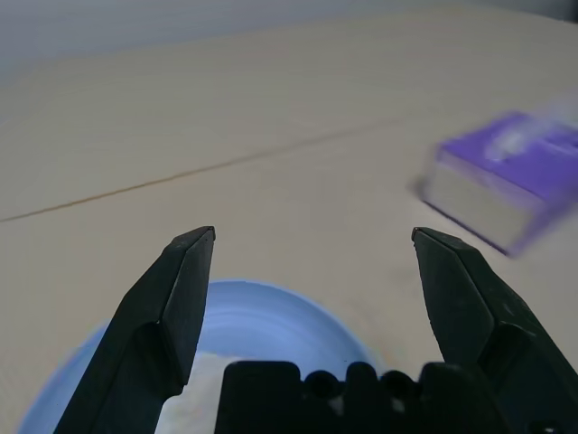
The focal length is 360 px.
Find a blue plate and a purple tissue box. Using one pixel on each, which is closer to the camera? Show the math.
Blue plate: pixel (259, 321), depth ≈ 23.5 cm
Purple tissue box: pixel (507, 198), depth ≈ 26.9 cm
Compare the depths: 23.5 < 26.9
Answer: blue plate
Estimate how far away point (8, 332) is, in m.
0.264
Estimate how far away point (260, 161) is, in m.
0.425
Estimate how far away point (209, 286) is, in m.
0.246
